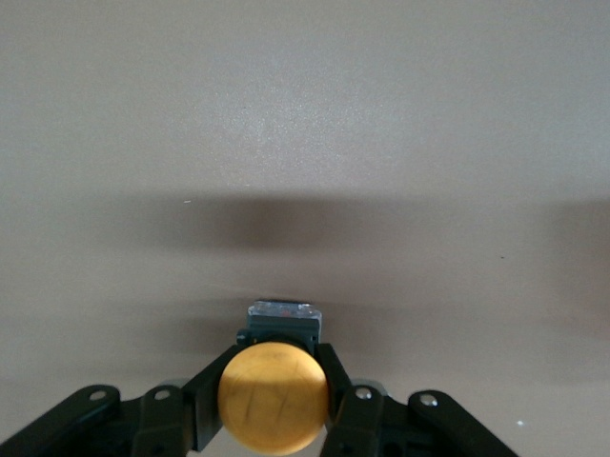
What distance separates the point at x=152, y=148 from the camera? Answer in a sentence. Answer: Measured from the camera, the point at x=152, y=148 is 19.3cm away.
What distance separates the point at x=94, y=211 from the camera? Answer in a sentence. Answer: Measured from the camera, the point at x=94, y=211 is 19.7cm away.
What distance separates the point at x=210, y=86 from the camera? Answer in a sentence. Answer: Measured from the camera, the point at x=210, y=86 is 19.0cm away.
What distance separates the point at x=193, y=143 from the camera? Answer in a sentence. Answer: Measured from the camera, the point at x=193, y=143 is 19.4cm away.
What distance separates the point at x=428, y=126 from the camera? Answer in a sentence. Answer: Measured from the camera, the point at x=428, y=126 is 19.6cm away.
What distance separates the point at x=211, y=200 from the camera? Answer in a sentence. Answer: Measured from the camera, the point at x=211, y=200 is 19.8cm away.
